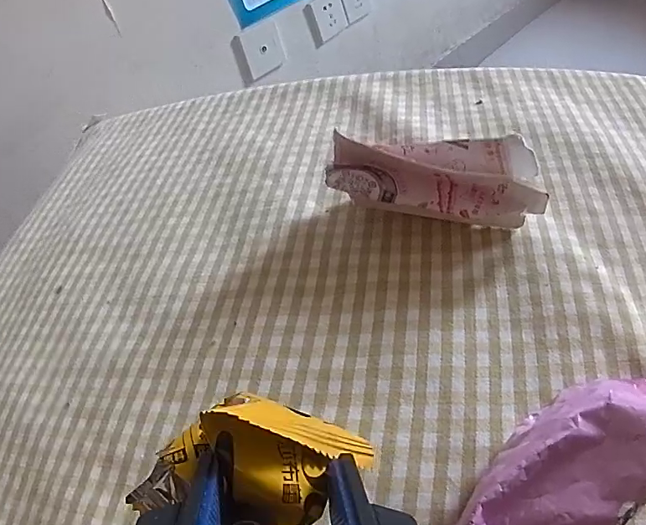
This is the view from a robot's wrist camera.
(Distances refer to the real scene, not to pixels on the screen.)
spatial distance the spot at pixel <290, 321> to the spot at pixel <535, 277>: 116 mm
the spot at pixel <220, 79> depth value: 774 mm
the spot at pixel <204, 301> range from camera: 261 mm
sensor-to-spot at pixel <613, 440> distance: 124 mm
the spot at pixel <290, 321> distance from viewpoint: 238 mm
